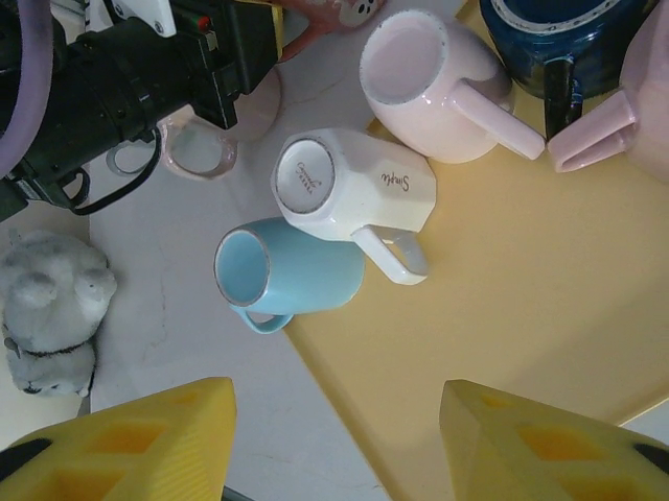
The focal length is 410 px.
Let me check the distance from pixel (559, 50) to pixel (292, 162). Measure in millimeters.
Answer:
155 mm
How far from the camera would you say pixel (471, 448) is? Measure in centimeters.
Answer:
7.5 cm
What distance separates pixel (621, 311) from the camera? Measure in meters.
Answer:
0.249 m
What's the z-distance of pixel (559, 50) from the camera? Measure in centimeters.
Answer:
20.1 cm
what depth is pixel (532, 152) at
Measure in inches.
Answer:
9.6 in
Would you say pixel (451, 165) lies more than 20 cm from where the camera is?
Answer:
yes
